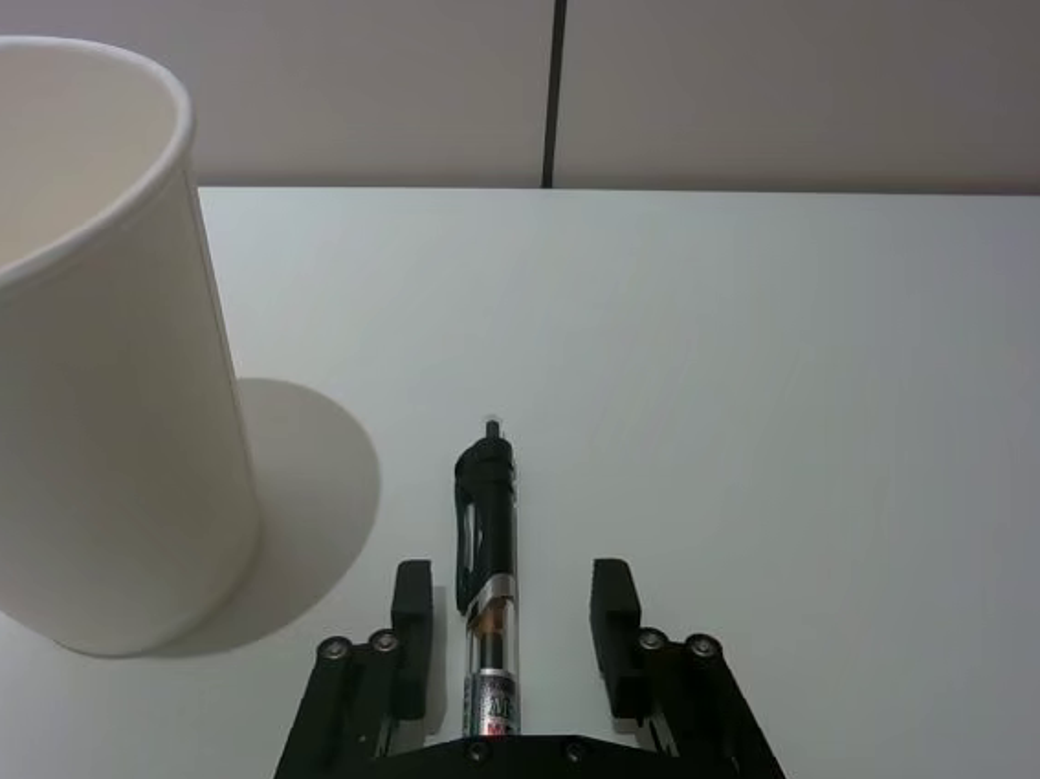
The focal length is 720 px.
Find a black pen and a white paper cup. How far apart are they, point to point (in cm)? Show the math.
Black pen: pixel (486, 517), depth ~ 18.6 cm
White paper cup: pixel (44, 345), depth ~ 9.8 cm
Difference in the image plane ~ 7.1 cm
Depth difference = 18.6 - 9.8 = 8.8 cm
Distance = sqrt(difference in the image plane**2 + depth difference**2) = sqrt(7.1**2 + 8.8**2) = 11.3 cm
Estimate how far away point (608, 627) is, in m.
0.16
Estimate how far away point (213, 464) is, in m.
0.15
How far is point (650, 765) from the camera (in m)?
0.11
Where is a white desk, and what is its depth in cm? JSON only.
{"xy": [795, 362], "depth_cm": 23.9}
